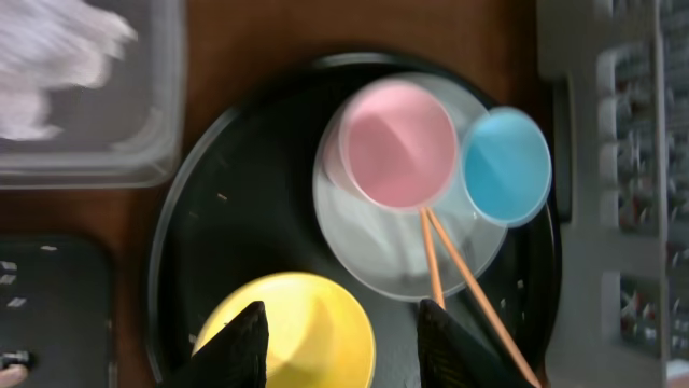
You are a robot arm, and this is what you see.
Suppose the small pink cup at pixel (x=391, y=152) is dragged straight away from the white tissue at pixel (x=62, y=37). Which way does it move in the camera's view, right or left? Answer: right
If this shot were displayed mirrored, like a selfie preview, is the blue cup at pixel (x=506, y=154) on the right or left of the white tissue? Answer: left
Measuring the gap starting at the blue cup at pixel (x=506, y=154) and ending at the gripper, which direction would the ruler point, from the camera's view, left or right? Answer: left
